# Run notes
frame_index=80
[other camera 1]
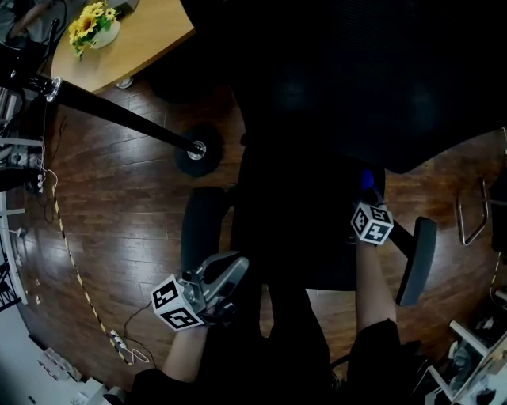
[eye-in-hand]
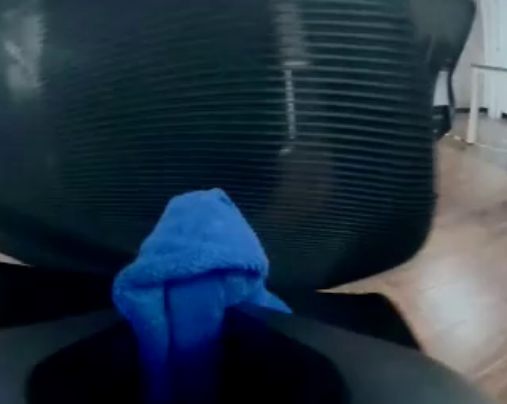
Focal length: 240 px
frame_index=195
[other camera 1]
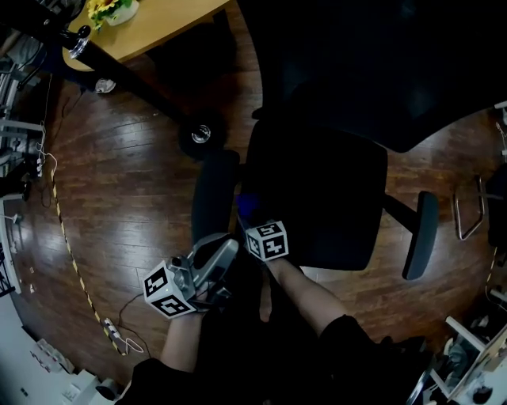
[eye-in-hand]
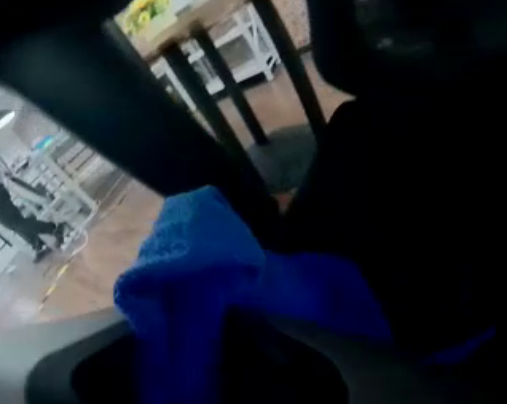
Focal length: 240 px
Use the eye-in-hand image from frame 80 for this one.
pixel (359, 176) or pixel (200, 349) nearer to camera pixel (200, 349)
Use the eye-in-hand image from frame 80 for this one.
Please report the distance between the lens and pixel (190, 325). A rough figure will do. 8 cm
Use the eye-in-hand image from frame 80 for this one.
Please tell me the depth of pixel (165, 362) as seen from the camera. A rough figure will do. 8 cm
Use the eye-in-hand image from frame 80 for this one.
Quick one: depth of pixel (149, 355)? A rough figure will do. 7 cm
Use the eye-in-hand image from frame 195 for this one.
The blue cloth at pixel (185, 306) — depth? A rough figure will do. 8 cm
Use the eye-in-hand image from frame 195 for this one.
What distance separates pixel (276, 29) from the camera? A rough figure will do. 78 cm
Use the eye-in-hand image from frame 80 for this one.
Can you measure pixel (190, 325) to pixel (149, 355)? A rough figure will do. 2 cm
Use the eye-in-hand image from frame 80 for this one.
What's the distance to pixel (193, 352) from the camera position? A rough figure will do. 8 cm
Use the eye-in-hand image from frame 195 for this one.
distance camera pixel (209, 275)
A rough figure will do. 9 cm
